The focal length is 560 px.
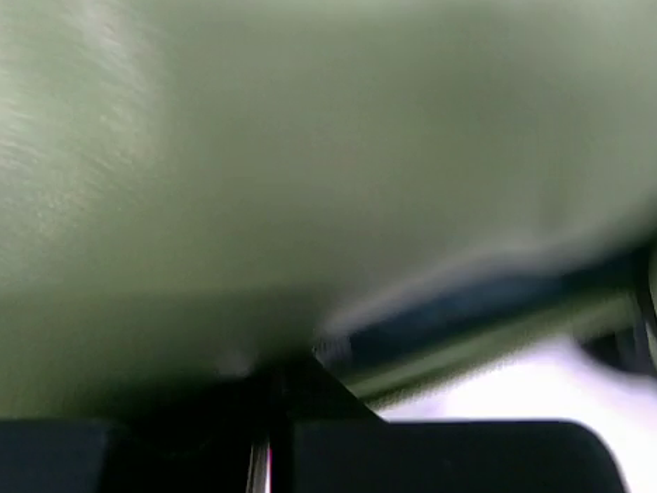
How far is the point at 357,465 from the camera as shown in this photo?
3.2 cm

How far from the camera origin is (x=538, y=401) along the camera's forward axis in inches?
8.85

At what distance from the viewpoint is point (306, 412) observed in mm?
81

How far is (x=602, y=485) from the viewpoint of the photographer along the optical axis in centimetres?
3.2

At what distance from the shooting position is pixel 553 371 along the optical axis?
0.739 ft

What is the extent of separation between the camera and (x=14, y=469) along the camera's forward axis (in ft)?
0.100

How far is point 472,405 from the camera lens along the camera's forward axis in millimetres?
225

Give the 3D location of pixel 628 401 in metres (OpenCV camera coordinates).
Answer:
(0.118, 0.061, 0.225)

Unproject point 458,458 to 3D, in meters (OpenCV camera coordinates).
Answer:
(0.007, 0.012, 0.032)

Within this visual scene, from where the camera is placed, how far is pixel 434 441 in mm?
33

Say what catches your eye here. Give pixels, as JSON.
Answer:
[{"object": "blurred green shell", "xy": [263, 121]}]
